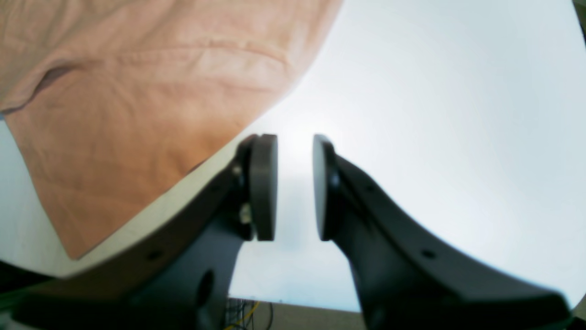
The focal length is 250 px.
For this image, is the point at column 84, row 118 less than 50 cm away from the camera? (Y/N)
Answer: Y
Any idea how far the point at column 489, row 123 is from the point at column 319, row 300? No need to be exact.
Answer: Around 16 cm
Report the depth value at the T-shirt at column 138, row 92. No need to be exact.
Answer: Around 19 cm
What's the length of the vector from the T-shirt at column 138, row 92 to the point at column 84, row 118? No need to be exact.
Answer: Around 5 cm
